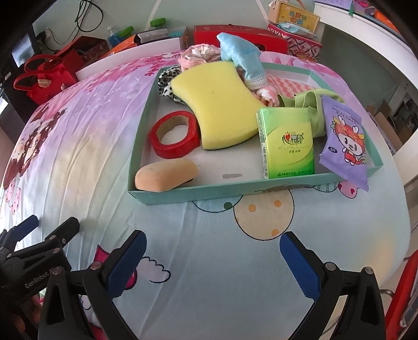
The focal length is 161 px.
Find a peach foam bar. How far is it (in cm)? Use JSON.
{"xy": [167, 175], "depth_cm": 10.7}
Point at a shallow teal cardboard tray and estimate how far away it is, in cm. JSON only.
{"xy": [182, 195], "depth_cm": 12.5}
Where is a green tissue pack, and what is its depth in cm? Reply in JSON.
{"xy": [287, 143], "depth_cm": 11.9}
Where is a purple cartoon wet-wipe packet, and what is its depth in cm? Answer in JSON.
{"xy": [344, 141], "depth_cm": 10.8}
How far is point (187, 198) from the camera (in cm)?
13.2
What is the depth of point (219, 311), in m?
0.10
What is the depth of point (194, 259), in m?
0.12
